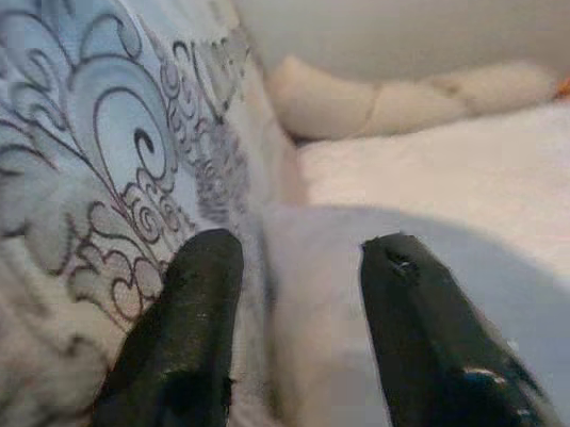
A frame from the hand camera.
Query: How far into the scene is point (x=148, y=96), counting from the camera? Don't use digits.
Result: One hundred sixty-six millimetres
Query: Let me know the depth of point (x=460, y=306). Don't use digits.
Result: Seventy-one millimetres
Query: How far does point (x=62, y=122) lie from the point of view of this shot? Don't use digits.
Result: One hundred six millimetres
